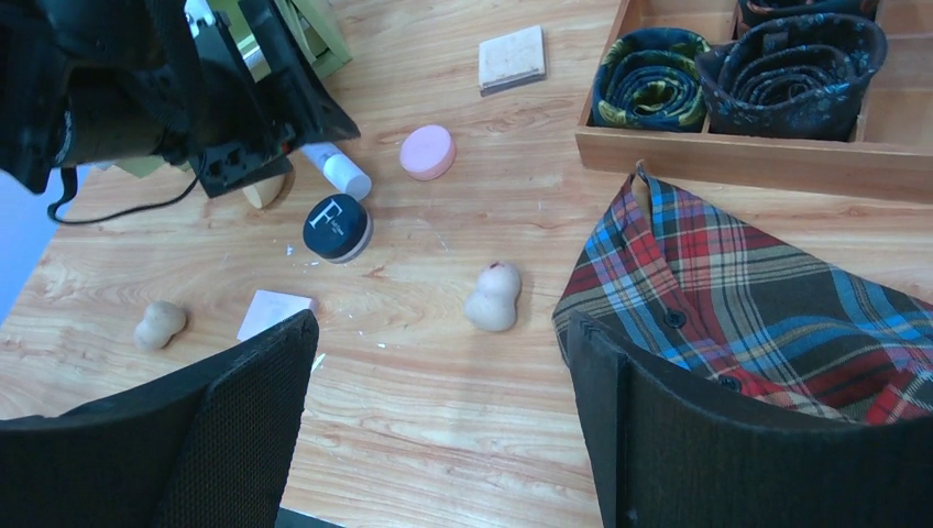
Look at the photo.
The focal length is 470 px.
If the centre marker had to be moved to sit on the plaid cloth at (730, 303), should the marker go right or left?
right
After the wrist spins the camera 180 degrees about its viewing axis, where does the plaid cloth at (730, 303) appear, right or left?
left
